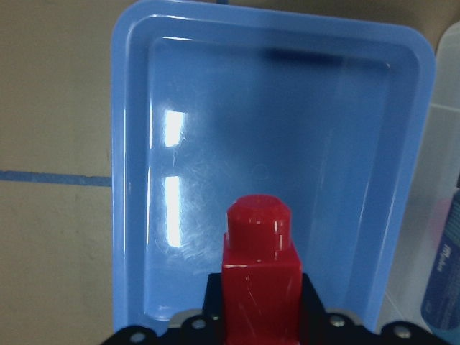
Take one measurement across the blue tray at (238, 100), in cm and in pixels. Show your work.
Actual size ~ 26.2 cm
Edge pixels: (113, 166), (413, 166)
Size in pixels = 413 - 113 = 300 px
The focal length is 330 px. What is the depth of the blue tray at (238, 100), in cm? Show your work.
Depth = focal length * actual size / size in pixels = 330 * 26.2 / 300 = 28.8 cm
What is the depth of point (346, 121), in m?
0.310
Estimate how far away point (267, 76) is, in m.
0.295
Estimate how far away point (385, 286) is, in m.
0.328
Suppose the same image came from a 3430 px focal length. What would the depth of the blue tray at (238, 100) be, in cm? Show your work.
Depth = focal length * actual size / size in pixels = 3430 * 26.2 / 300 = 299.6 cm
